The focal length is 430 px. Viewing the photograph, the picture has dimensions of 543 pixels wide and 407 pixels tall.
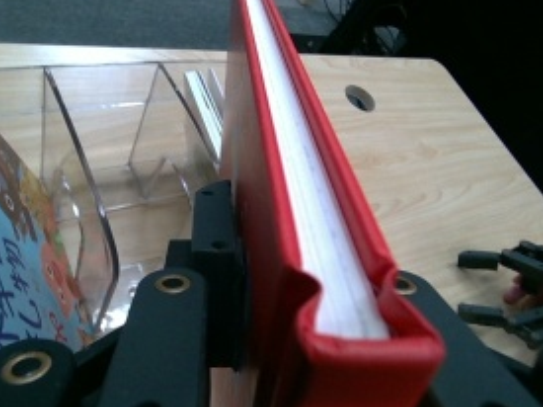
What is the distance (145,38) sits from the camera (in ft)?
4.77

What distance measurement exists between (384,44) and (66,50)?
1.68 m

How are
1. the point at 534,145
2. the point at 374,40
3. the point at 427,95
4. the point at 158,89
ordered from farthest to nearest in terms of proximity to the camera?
the point at 374,40 → the point at 534,145 → the point at 427,95 → the point at 158,89

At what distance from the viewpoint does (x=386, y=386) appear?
52 millimetres

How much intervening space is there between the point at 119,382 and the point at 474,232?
1.936 feet

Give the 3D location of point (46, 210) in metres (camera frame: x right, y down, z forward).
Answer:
(-0.168, 0.005, 0.300)

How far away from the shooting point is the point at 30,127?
308 mm

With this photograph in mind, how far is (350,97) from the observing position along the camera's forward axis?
24.36 inches

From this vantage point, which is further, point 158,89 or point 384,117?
point 384,117

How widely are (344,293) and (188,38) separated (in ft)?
5.44

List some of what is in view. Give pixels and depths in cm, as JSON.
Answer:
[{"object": "red book", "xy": [291, 172], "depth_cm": 7.4}]

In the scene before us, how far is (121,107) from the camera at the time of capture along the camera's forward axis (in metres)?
0.32

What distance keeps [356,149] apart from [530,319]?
0.26m

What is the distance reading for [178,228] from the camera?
379 millimetres

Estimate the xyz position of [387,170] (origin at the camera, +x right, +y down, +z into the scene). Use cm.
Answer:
(14.4, -4.1, 56.3)

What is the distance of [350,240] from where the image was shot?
6.5 cm

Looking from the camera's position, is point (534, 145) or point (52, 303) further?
point (534, 145)

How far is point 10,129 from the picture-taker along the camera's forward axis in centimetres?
30.4
